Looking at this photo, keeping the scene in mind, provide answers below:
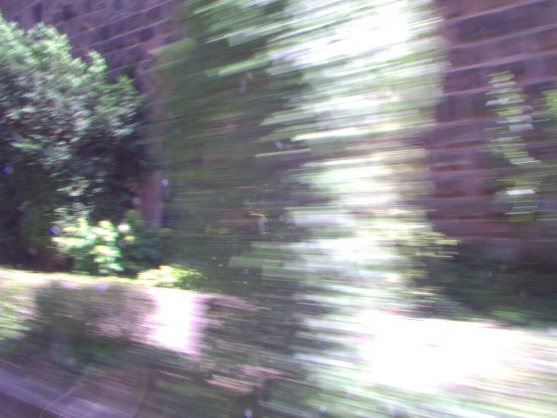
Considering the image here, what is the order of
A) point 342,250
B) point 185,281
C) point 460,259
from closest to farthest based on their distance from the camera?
1. point 342,250
2. point 460,259
3. point 185,281

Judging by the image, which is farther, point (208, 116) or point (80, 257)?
point (80, 257)

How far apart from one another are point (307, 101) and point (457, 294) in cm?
519

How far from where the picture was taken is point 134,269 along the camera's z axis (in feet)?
35.1

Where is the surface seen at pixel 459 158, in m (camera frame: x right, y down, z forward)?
(3.11, -0.83, 7.41)

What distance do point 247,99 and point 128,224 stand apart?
9226mm

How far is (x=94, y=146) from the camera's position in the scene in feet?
37.7

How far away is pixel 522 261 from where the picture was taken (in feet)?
22.3

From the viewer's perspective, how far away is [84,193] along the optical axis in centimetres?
1172

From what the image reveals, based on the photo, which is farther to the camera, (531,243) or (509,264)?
(509,264)

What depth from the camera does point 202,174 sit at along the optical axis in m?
2.53

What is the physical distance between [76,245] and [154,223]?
1.85m

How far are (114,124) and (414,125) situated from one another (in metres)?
9.60

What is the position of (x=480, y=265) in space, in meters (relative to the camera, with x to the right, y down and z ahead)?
(3.23, 0.87, 6.83)

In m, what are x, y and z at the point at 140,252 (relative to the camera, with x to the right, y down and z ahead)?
(-3.12, 0.96, 10.68)

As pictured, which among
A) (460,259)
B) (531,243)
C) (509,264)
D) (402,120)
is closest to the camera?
(402,120)

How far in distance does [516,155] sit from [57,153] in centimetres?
935

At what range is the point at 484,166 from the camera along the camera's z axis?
5.81m

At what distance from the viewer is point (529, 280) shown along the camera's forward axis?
667cm

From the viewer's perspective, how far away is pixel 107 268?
10.4 m

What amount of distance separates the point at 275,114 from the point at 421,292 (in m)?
4.76

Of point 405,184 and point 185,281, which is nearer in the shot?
point 405,184

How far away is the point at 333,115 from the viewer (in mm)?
1671
